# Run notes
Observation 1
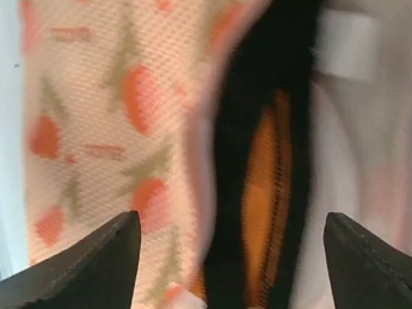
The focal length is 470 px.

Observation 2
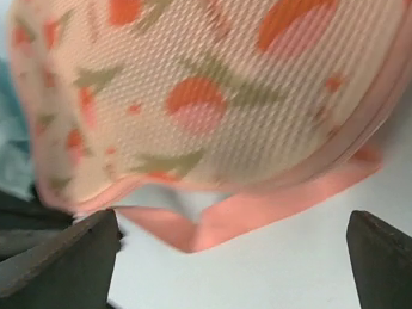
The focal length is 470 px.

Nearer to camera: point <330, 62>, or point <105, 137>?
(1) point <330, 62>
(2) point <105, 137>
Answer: 1
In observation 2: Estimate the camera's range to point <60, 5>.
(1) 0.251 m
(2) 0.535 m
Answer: 1
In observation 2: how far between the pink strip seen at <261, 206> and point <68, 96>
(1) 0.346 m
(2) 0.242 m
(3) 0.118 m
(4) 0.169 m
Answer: 3
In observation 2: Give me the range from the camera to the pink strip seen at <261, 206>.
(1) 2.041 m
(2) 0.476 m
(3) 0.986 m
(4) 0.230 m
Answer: 4
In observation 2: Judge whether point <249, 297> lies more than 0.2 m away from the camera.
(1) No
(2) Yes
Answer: 2
